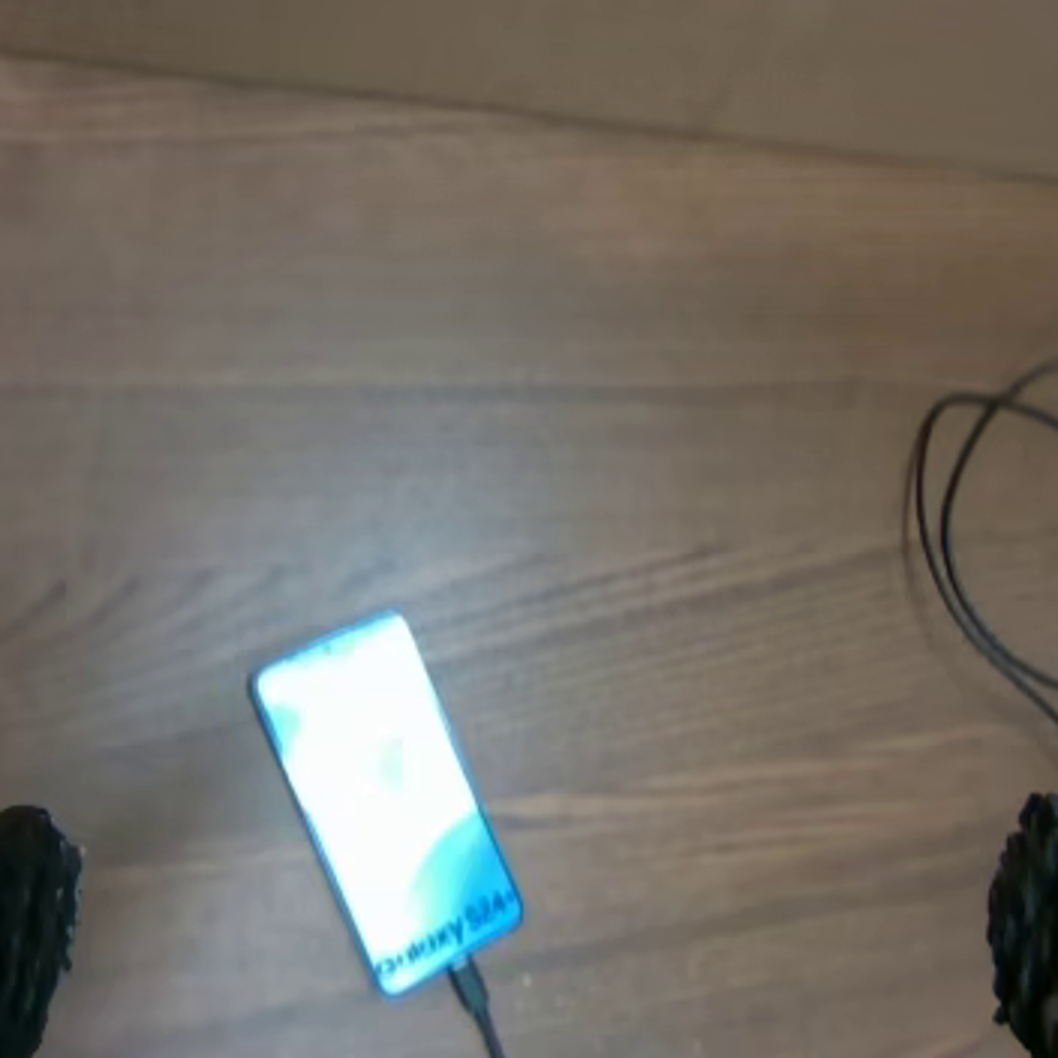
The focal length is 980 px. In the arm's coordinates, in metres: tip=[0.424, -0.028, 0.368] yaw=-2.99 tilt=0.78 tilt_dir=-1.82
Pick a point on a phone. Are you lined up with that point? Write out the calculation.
Phone: at (350, 701)
Where the gripper would land if lowered vertically: (235, 783)
Gap right in the image ≈ 0.046 m
Gap up in the image ≈ 0.036 m
Image right, in the arm's axes = (cos(yaw), sin(yaw)) = (cos(-2.99), sin(-2.99)) = (-0.989, -0.151)
Image up, in the arm's axes = (-sin(yaw), cos(yaw)) = (0.151, -0.989)
Move = gap right · image right + gap up · image up = 0.046 · (-0.989, -0.151) + 0.036 · (0.151, -0.989) = (-0.040, -0.043) m
New position = tip + move = (0.424, -0.028) + (-0.040, -0.043) = (0.384, -0.071) m
Length of the move = √((-0.040)² + (-0.043)²) = 0.059 m
Lined up (within 0.02 m)? 0.059 ≥ 0.02, so no
